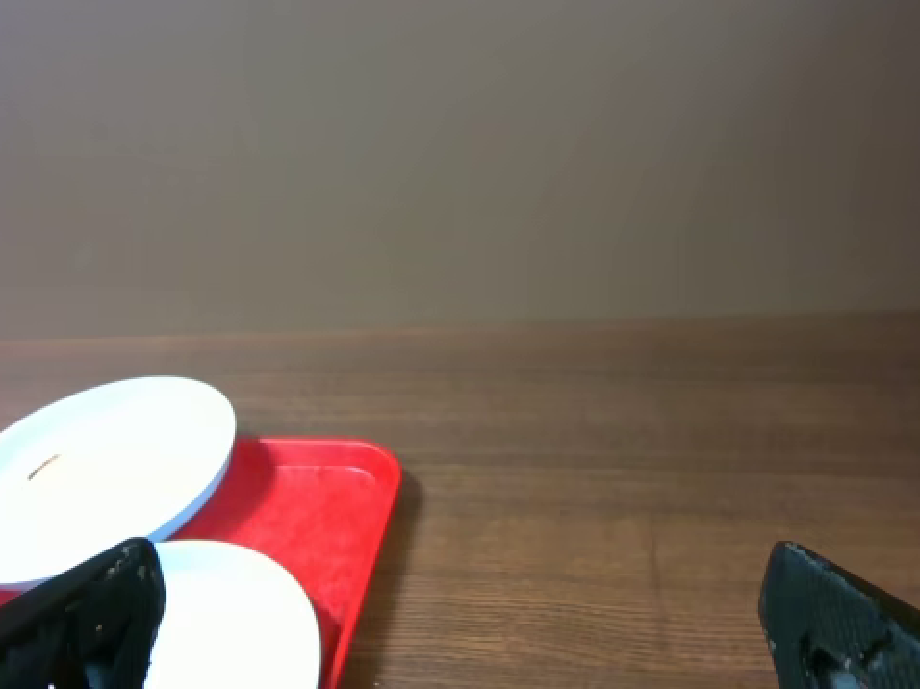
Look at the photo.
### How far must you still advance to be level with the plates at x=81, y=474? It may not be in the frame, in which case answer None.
27.5 cm

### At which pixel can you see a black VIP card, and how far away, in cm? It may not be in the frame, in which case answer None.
None

